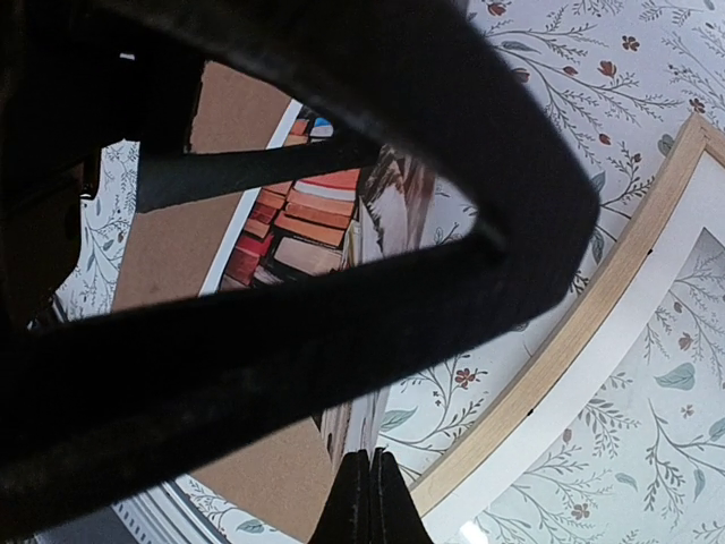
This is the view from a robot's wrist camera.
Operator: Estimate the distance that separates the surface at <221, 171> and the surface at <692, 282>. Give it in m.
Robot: 0.285 meters or so.
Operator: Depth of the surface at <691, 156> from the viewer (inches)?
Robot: Roughly 7.3 inches from the viewpoint.
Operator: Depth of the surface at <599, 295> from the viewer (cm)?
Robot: I'd estimate 20.1 centimeters.
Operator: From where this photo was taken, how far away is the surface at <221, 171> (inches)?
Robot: Its depth is about 4.3 inches.
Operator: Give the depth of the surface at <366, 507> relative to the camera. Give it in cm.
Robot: 6.9 centimeters, roughly.
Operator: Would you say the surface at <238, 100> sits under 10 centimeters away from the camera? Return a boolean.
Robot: false
